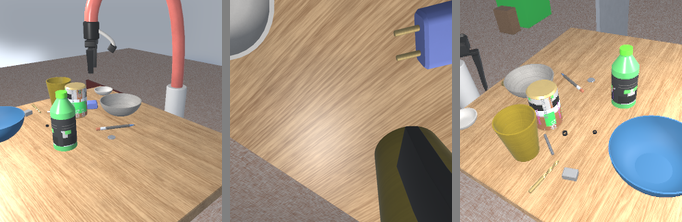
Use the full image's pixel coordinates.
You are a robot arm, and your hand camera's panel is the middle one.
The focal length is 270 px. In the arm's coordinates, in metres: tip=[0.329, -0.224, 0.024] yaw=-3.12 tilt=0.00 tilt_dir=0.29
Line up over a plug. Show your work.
Plug: at (443, 34)
Going straight down, the gripper lands at: (300, 43)
Gap right in the image ≈ 0.095 m
Gap up in the image ≈ 0.015 m
Image right, in the arm's axes = (cos(yaw), sin(yaw)) = (cos(-3.12), sin(-3.12)) = (-1.000, -0.022)
Image up, in the arm's axes = (-sin(yaw), cos(yaw)) = (0.022, -1.000)
Move = gap right · image right + gap up · image up = 0.095 · (-1.000, -0.022) + 0.015 · (0.022, -1.000) = (-0.095, -0.017) m
Target = tip + move = (0.329, -0.224) + (-0.095, -0.017) = (0.234, -0.241) m
Distance to move = √((-0.095)² + (-0.017)²) = 0.097 m
Lined up before the move (within 0.02 m)? 0.097 ≥ 0.02, so no
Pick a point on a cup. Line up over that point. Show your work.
Cup: at (395, 191)
Going straight down, the gripper lands at: (300, 43)
Gap right in the image ≈ 0.068 m
Gap up in the image ≈ -0.087 m
Image right, in the arm's axes = (cos(yaw), sin(yaw)) = (cos(-3.12), sin(-3.12)) = (-1.000, -0.022)
Image up, in the arm's axes = (-sin(yaw), cos(yaw)) = (0.022, -1.000)
Move = gap right · image right + gap up · image up = 0.068 · (-1.000, -0.022) + (-0.087) · (0.022, -1.000) = (-0.070, 0.086) m
Target = tip + move = (0.329, -0.224) + (-0.070, 0.086) = (0.259, -0.138) m
Distance to move = √((-0.070)² + 0.086²) = 0.111 m
Lined up before the move (within 0.02 m)? 0.111 ≥ 0.02, so no
